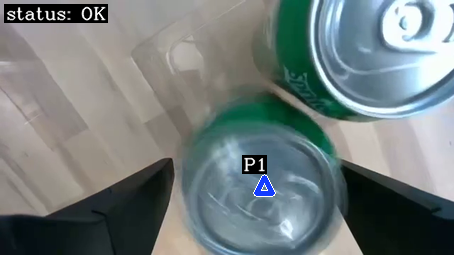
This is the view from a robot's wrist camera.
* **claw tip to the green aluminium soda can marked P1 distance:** 0.026 metres
